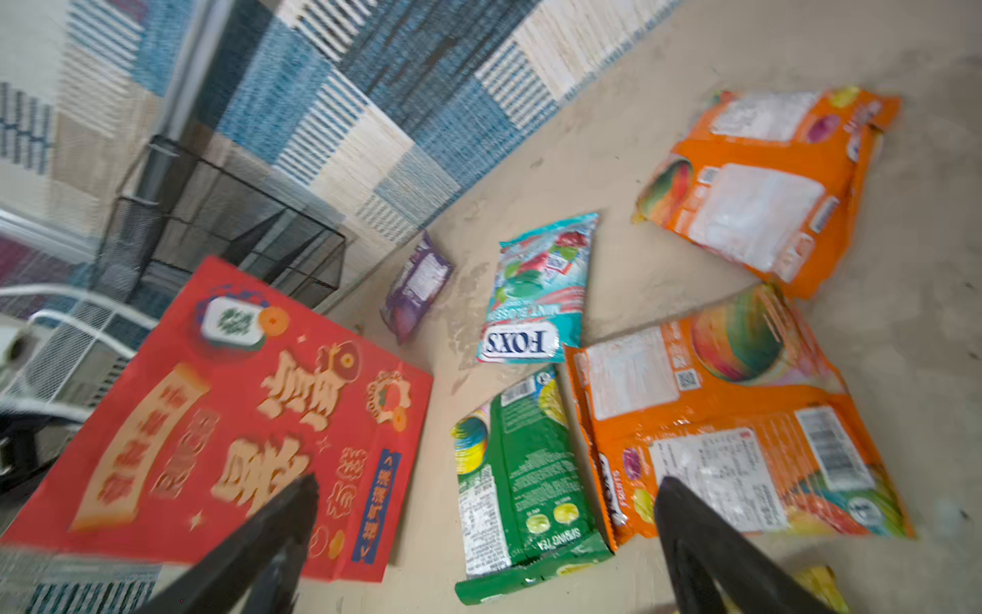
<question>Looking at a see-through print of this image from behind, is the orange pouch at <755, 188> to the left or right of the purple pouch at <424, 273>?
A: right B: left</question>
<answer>B: left</answer>
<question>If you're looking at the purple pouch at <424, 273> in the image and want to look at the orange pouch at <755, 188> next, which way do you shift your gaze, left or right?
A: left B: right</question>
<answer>B: right</answer>
